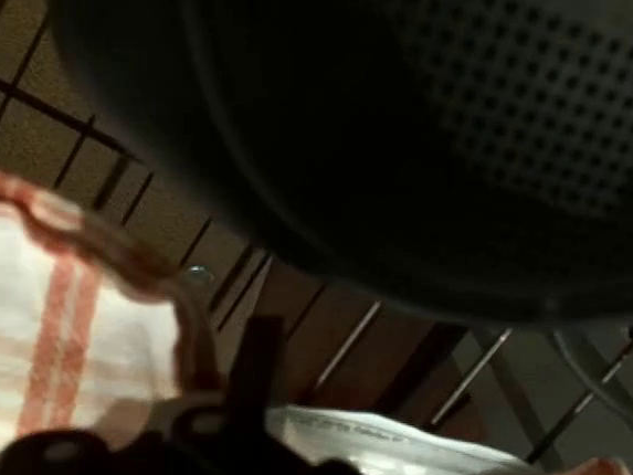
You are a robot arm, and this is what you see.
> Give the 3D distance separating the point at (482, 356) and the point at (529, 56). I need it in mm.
305 mm.
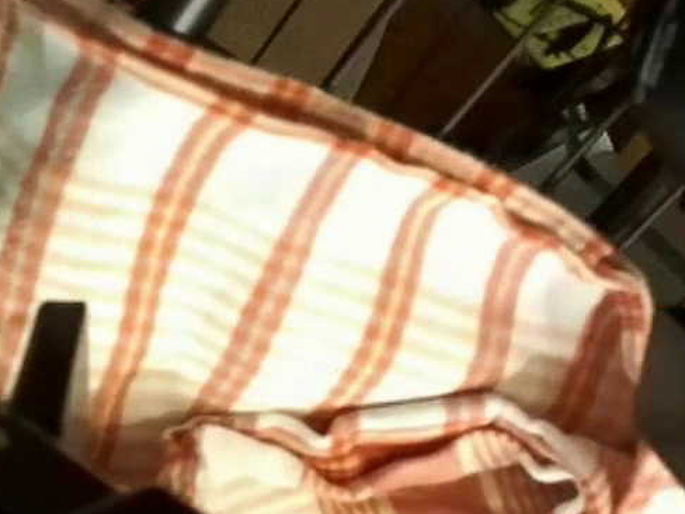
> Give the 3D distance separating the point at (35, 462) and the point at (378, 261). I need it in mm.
128 mm.
